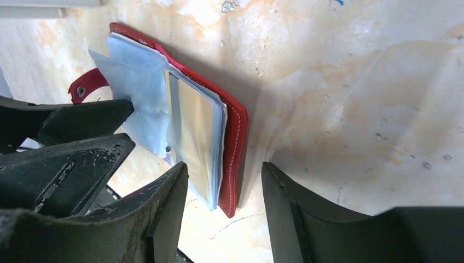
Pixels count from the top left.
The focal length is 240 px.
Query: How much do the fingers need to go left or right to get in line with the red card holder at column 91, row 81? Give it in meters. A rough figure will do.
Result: 0.12 m left
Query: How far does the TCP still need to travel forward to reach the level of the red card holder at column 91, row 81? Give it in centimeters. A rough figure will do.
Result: roughly 9 cm
